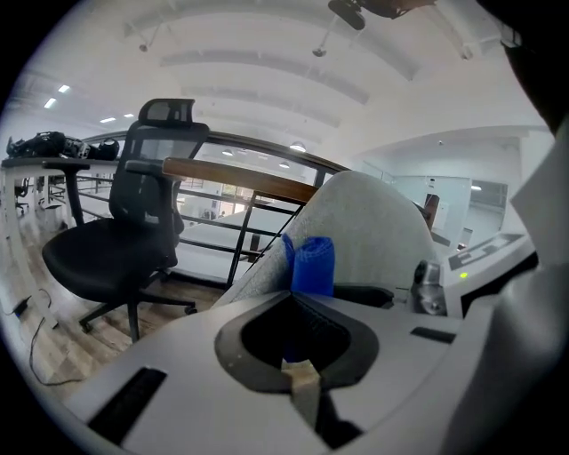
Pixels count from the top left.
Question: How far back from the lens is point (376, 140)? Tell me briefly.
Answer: In camera coordinates, point (376, 140) has a depth of 7.0 ft.

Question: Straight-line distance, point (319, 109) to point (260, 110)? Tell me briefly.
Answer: As the crow flies, point (319, 109) to point (260, 110) is 6.3 ft.

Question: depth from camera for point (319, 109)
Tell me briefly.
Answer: Point (319, 109) is at a depth of 10.4 ft.

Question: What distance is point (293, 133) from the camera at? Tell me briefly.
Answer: The camera sees point (293, 133) at a depth of 15.1 ft.

